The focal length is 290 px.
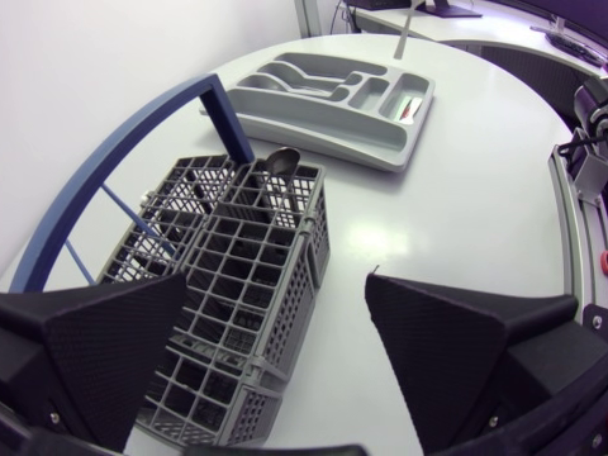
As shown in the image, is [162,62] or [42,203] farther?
[162,62]

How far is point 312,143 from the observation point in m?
0.395

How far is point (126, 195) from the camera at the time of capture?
428 mm

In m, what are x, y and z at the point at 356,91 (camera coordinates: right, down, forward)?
(0.092, -0.224, 0.435)

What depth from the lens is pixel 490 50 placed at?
1.275 meters

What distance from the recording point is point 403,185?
0.357 meters

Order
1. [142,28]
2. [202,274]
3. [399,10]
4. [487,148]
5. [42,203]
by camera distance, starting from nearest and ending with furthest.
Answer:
[202,274] → [487,148] → [42,203] → [142,28] → [399,10]

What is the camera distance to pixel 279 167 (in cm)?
22.3

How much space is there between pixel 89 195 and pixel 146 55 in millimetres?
699

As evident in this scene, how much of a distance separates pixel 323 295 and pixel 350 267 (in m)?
0.041

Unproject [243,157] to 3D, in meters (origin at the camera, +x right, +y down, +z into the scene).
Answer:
(-0.049, -0.058, 0.228)

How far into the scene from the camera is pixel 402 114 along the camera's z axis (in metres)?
0.448

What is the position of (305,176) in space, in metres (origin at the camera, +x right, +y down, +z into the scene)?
(0.002, -0.040, 0.223)

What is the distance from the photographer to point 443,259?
0.287 metres

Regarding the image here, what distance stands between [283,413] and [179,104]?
253 mm

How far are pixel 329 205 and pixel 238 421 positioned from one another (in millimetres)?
271

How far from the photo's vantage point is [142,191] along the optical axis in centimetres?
42.6

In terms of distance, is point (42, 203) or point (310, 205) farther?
point (42, 203)

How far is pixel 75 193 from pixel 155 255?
0.109 metres

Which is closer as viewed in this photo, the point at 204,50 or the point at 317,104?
the point at 317,104

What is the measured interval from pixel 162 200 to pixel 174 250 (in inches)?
2.28

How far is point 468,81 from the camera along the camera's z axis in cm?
51.3

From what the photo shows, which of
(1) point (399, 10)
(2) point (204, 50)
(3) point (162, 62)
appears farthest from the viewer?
(1) point (399, 10)
